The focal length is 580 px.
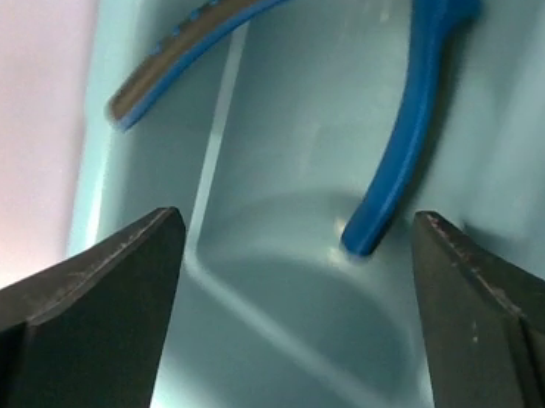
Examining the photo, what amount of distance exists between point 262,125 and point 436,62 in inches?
2.79

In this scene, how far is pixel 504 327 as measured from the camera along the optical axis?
0.077m

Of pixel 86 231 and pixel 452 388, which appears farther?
pixel 86 231

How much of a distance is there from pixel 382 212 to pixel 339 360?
5.9cm

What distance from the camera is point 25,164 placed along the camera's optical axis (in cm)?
20.0

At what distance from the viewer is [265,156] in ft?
0.696

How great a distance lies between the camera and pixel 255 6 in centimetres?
16.1

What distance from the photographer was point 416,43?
0.160 meters

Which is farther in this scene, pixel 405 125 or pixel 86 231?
pixel 86 231

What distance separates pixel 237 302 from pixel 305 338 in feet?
0.097

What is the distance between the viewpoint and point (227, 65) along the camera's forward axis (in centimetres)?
18.8

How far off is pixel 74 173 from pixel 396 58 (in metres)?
0.118

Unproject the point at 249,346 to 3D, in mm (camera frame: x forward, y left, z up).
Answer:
(209, 8, -50)

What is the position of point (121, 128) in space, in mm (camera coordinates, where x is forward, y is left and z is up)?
(179, 46, 23)

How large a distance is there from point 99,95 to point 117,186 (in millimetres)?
30

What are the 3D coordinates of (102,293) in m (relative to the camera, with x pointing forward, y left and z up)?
(0.101, 0.029, -0.015)

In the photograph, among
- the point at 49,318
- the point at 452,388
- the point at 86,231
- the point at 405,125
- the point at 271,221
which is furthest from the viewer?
the point at 271,221

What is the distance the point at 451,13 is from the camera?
15.2 cm

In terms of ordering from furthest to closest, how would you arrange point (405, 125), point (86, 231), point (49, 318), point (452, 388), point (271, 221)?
point (271, 221)
point (86, 231)
point (405, 125)
point (452, 388)
point (49, 318)

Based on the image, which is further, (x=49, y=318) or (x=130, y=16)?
(x=130, y=16)

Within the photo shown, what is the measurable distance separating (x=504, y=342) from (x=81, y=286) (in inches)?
2.57

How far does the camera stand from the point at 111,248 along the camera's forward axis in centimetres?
11.7

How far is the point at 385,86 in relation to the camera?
7.05 inches
